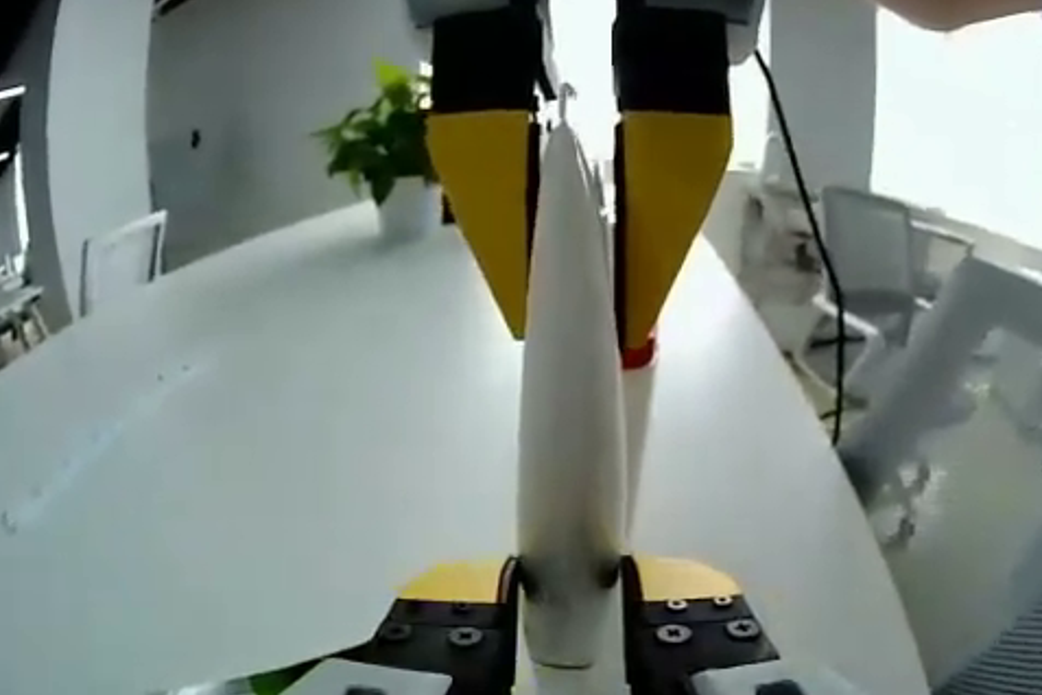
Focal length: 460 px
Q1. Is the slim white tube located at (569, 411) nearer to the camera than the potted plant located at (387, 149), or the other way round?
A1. slim white tube

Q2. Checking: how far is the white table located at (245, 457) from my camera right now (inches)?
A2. 10.3

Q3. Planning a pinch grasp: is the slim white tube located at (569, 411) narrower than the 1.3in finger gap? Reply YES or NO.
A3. YES

